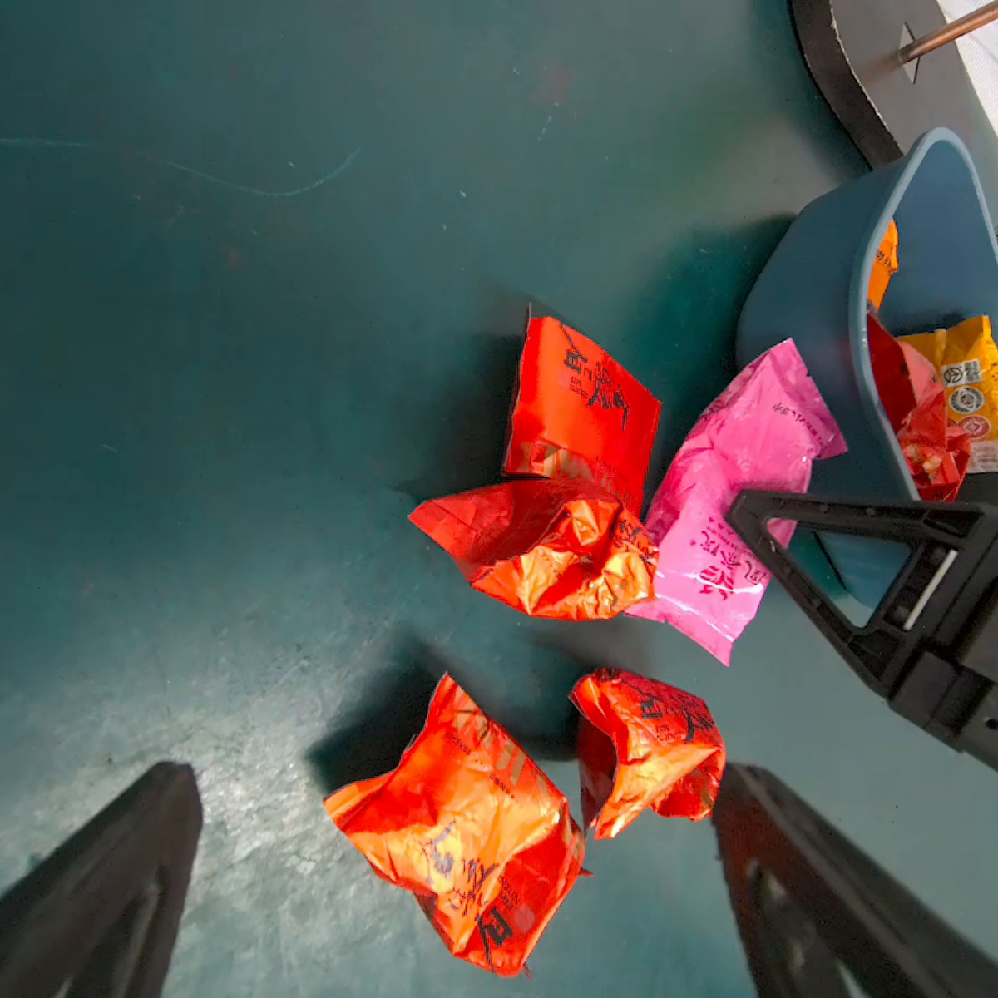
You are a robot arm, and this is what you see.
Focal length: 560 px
(1) Of two statements, 'the pink bag at [758, 438] is left of the centre' and 'the pink bag at [758, 438] is right of the centre', which is false, the second or the first?
A. the second
B. the first
Solution: B
(2) Moving sideways, through which edge could the pink bag at [758, 438] leave the frame only after the longer trip: right or left?
A. left
B. right
Solution: A
